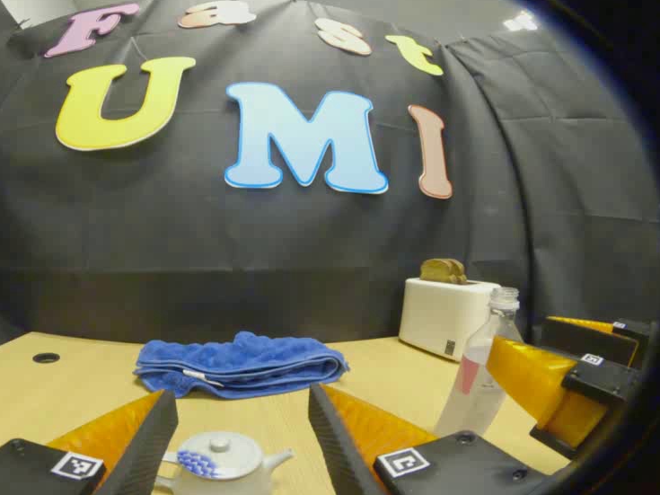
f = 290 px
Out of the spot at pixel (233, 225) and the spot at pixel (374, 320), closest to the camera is the spot at pixel (233, 225).
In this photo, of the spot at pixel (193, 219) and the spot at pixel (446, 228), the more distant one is the spot at pixel (446, 228).
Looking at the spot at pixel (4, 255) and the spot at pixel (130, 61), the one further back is the spot at pixel (130, 61).
